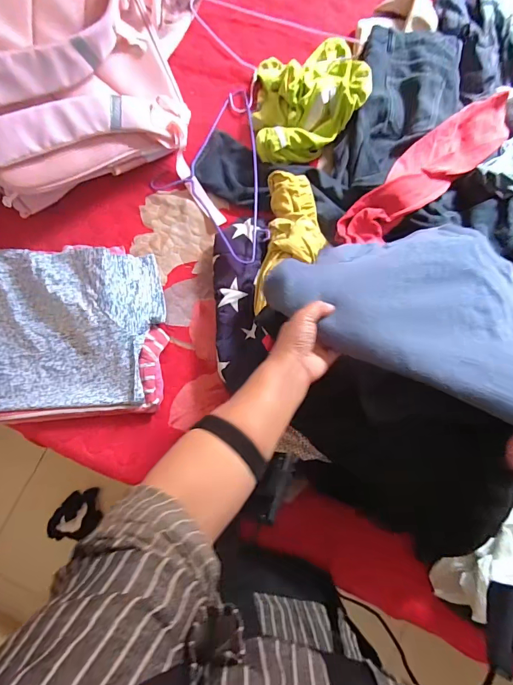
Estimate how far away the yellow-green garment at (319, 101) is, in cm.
79.3
